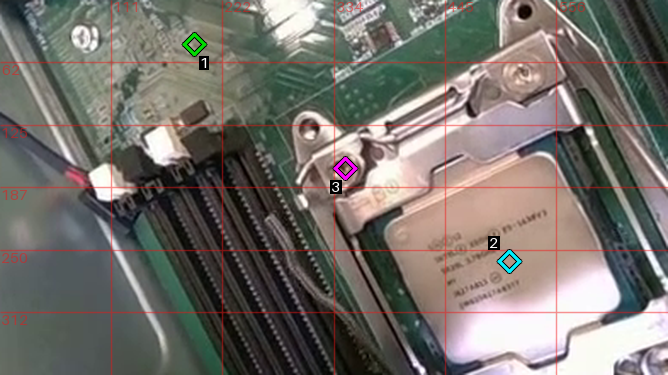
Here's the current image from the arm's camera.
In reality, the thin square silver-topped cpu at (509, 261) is 0.043 m wide.
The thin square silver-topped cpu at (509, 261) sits 0.148 m from the camera.
